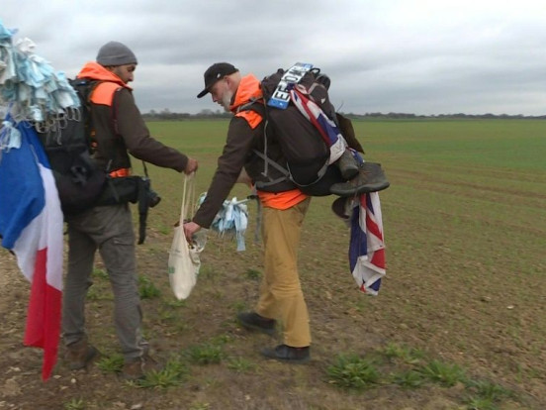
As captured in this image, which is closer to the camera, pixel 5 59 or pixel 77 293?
pixel 5 59

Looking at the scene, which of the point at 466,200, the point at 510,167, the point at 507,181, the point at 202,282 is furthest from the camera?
the point at 510,167

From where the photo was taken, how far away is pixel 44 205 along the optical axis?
3103 mm

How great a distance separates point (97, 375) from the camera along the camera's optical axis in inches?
142

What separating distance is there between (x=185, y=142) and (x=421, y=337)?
42.6m

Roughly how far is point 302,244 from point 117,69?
489 cm

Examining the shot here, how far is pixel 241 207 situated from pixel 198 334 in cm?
108

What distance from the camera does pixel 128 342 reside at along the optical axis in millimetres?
3550

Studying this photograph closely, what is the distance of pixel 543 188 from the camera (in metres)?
15.8

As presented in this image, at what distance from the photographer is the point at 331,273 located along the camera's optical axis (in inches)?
252

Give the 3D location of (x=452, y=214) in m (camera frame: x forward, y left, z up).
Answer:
(11.21, -3.60, -0.19)

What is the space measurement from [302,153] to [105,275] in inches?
112

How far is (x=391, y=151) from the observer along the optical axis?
34.9 meters

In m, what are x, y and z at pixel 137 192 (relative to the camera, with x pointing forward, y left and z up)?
(3.54, 0.88, 0.08)

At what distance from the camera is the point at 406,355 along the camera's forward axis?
408 centimetres

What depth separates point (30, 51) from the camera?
298 centimetres

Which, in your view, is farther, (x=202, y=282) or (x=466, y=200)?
(x=466, y=200)

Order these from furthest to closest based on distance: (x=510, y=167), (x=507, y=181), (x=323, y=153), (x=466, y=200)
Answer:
(x=510, y=167) > (x=507, y=181) > (x=466, y=200) > (x=323, y=153)

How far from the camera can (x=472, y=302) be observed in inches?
219

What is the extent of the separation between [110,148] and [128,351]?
1332 mm

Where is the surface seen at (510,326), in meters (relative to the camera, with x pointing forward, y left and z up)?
(4.95, -2.10, -1.07)

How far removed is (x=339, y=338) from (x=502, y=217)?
757cm

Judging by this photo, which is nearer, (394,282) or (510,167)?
(394,282)
